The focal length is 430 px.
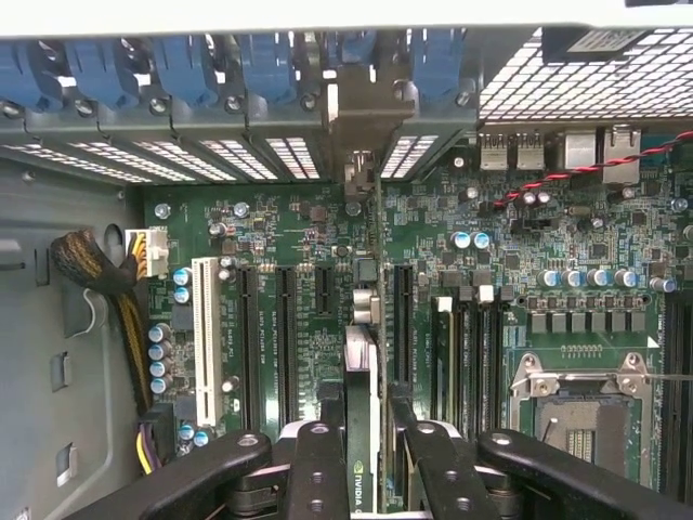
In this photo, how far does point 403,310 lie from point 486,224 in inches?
2.46

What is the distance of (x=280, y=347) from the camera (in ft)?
0.741

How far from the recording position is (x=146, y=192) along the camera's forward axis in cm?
22.3

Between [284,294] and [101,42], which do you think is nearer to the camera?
[101,42]

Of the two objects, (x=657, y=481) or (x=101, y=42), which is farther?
(x=657, y=481)

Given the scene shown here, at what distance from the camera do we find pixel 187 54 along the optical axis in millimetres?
98

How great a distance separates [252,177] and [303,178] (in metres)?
0.024

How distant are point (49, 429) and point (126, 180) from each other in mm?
110

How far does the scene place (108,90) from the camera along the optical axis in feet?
0.338

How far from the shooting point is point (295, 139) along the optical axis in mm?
129

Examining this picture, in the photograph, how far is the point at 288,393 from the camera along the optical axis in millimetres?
226

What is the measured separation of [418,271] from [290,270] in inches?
2.63

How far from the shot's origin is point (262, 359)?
226 mm

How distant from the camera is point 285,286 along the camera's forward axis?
223mm

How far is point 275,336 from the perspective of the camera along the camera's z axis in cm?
22.6

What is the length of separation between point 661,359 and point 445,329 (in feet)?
0.401

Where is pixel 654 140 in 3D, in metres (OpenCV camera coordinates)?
(0.151, -0.061, 0.205)

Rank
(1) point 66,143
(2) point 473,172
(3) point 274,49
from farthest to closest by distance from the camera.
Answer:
(2) point 473,172 → (1) point 66,143 → (3) point 274,49

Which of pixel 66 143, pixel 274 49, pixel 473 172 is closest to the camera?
pixel 274 49

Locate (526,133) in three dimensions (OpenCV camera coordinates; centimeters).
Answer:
(8.5, -6.2, 20.0)

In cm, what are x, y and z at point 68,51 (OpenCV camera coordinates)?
(-6.5, -5.0, 9.9)

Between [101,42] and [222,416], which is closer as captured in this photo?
[101,42]

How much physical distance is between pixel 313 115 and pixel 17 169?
0.111 m
